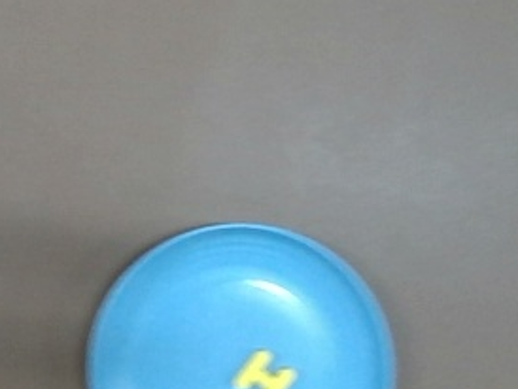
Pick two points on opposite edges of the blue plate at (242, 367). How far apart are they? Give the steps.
Actual size ≈ 20.0 cm
Edges: (87, 372), (394, 372)
Size in the image = 394 - 87 = 307 px
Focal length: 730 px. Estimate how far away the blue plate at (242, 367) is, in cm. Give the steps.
Distance from the camera = focal length × actual size / size in the image = 730 × 20.0 / 307 = 47.6 cm
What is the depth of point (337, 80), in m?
0.490
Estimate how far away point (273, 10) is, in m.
0.490
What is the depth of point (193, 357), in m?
0.497
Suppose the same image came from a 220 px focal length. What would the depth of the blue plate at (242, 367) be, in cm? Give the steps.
Distance from the camera = focal length × actual size / size in the image = 220 × 20.0 / 307 = 14.3 cm
